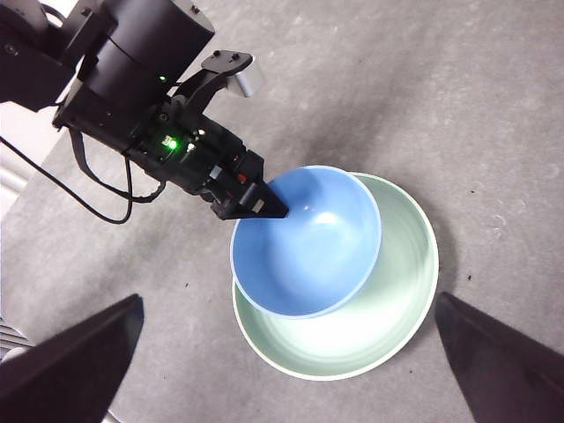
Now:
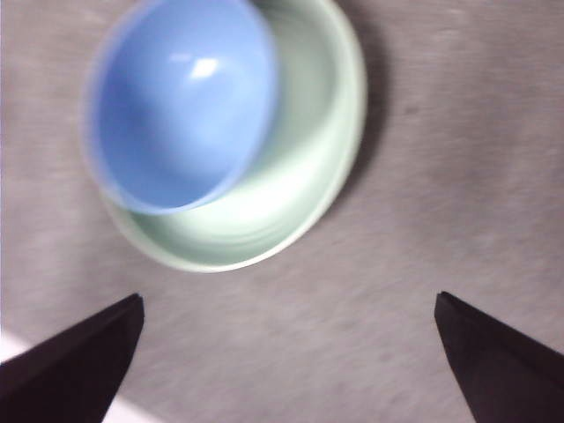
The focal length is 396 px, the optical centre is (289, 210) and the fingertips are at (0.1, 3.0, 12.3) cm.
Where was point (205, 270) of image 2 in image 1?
[296, 375]
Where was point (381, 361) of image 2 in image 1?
out of view
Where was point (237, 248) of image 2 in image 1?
[325, 366]
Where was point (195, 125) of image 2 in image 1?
[309, 259]
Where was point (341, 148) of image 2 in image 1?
[424, 299]
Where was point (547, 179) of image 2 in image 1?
out of view
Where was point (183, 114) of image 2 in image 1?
[302, 249]
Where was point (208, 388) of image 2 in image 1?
out of view
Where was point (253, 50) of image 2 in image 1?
[363, 216]
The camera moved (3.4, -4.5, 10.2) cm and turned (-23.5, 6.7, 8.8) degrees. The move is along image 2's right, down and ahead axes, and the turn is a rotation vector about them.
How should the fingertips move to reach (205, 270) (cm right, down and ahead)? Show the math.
Match in image 1: (296, 375)
Lens distortion: small
Corrected for the turn = (296, 375) rotated by (23.5, -6.7, -8.8) degrees = (262, 205)
Shift in y = 205 - 270 = -65 px
Pixels from centre = 205 - 210 = -5 px
Depth = (focal length * move down - pixels from centre * move ahead) / shift = (396 * (-4.5) - (-5) * 10.2) / (-65) = (-1782 - (-51)) / (-65) = -1731 / (-65) = 26.6 cm
Right of the camera = (x - centre x) * depth / focal length = (205 - 289) * 26.6 / 396 = -5.6 cm
Down from the camera = (y - centre y) * depth / focal length = (270 - 210) * 26.6 / 396 = 4.0 cm
Offset = (right, down, depth) - fingertips = (-5.6, 4.0, 26.6) - (0.1, 3.0, 12.3) = (-5.7, 1.0, 14.3) cm
Would the fingertips close on that exact spot? no
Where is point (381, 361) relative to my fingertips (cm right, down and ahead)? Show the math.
Match in image 1: out of view, so can't triangulate
Depth by eye: about 24.2 cm
Right of the camera = (x - centre x) * depth / focal length = (381 - 289) * 24.2 / 396 = 5.6 cm
Down from the camera = (y - centre y) * depth / focal length = (361 - 210) * 24.2 / 396 = 9.2 cm
Offset = (right, down, depth) - fingertips = (5.6, 9.2, 24.2) - (0.1, 3.0, 12.3) = (5.5, 6.2, 11.9) cm
Would the fingertips close on that exact spot? no
